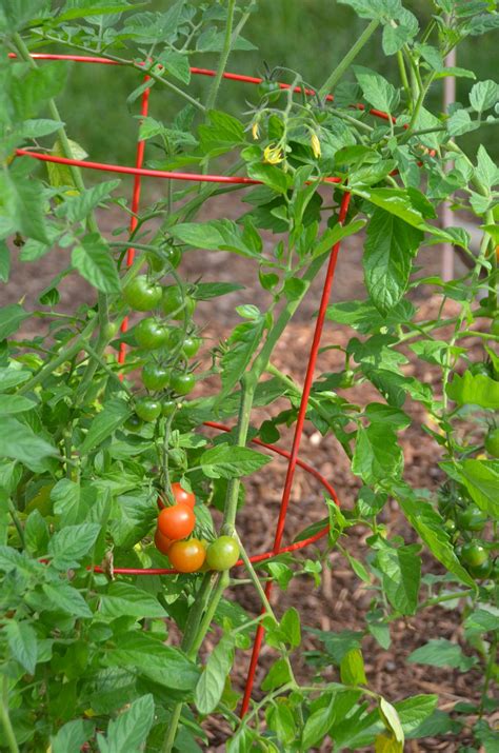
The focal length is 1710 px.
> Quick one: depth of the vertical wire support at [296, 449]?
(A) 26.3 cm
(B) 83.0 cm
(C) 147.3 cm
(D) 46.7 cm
(C)
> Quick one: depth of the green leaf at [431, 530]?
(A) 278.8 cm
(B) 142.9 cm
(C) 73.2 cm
(B)
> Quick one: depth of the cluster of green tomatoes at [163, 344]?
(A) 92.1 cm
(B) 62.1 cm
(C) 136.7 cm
(C)
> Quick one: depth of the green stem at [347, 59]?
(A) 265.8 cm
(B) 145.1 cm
(B)
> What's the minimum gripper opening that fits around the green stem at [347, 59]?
0.8 cm.
